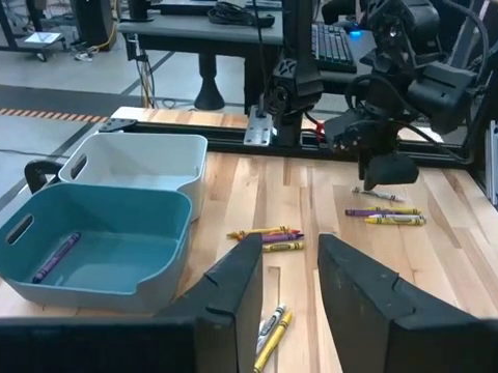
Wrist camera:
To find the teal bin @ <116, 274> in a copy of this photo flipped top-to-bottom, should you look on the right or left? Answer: left
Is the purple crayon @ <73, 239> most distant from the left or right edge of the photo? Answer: right
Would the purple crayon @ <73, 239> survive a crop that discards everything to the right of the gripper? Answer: yes
